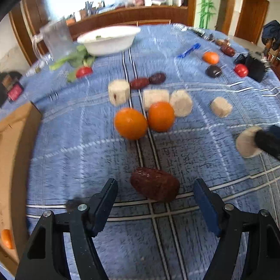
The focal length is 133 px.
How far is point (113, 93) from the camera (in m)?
0.155
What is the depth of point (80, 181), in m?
0.125
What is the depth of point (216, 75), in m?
0.192
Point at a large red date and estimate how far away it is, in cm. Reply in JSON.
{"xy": [155, 186], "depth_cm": 10.5}
